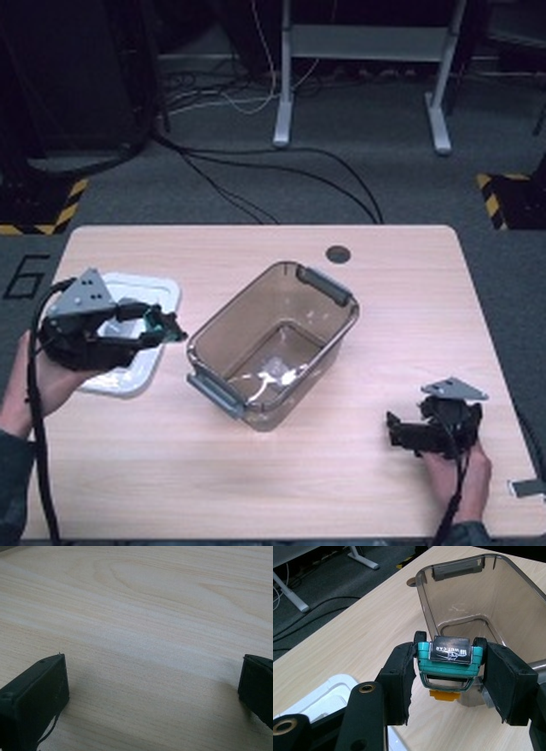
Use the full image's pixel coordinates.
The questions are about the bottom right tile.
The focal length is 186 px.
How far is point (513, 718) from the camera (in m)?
0.077
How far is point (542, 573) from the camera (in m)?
0.492
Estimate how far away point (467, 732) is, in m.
0.281
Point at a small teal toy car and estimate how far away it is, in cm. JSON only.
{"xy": [447, 661], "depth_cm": 10.0}
